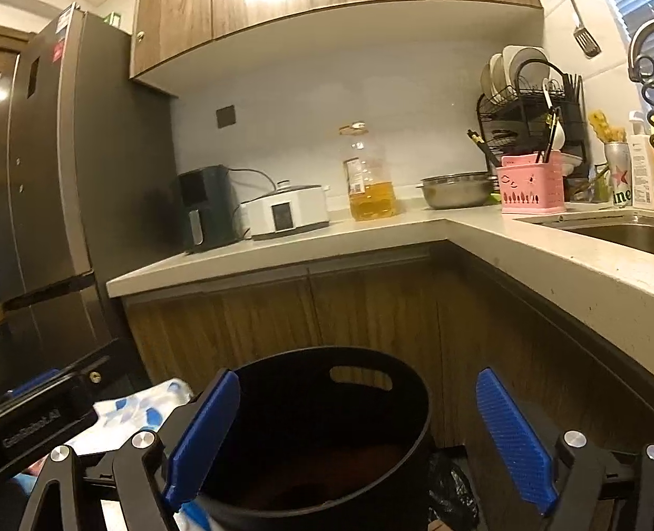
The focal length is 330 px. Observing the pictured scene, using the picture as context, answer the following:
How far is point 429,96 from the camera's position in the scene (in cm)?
115.9

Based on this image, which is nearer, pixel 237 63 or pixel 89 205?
pixel 89 205

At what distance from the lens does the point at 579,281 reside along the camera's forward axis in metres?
0.20

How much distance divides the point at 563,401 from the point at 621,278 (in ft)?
0.64

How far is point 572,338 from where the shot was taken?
0.825ft

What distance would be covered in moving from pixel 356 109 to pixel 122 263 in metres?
1.04

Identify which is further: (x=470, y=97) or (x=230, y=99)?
(x=230, y=99)

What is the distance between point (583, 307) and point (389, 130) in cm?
116.6

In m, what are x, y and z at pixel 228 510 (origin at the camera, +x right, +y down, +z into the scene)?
(-0.062, 0.141, 0.146)

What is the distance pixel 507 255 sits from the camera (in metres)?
0.35

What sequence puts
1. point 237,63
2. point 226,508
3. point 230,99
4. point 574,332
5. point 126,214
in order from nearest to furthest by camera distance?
point 226,508, point 574,332, point 126,214, point 237,63, point 230,99

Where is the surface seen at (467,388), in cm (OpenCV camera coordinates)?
(35.7, 31.3, 73.6)

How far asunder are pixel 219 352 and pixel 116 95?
0.99m

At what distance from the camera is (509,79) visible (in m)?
0.79

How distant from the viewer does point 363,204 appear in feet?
3.48

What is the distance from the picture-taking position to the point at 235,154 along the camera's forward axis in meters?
1.30

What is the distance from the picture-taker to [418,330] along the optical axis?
77.8 centimetres

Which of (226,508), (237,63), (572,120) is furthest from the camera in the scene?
(237,63)

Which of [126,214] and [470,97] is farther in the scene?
[470,97]

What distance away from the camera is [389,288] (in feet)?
2.52

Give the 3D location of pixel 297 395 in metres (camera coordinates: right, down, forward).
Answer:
(-0.037, 0.152, 0.361)

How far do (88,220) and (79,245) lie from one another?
0.09 metres

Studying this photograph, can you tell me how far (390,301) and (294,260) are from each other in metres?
0.25
